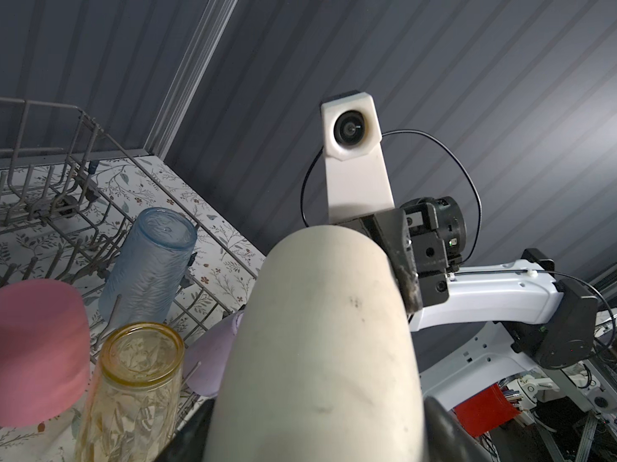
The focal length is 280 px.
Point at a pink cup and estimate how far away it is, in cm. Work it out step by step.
Location: (30, 349)
Opposite edges: (31, 280), (31, 426)
Span in the image = 426 - 280 = 146 px
True span: about 12.2 cm
Distance from the camera = focal length * true span / span in the image = 280 * 12.2 / 146 = 23.4 cm
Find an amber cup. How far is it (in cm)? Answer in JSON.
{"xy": [133, 406], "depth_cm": 21.8}
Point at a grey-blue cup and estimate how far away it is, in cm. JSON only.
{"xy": [150, 266], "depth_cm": 32.0}
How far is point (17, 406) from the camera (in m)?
0.24
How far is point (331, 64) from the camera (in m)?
0.61
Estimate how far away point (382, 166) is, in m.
0.19
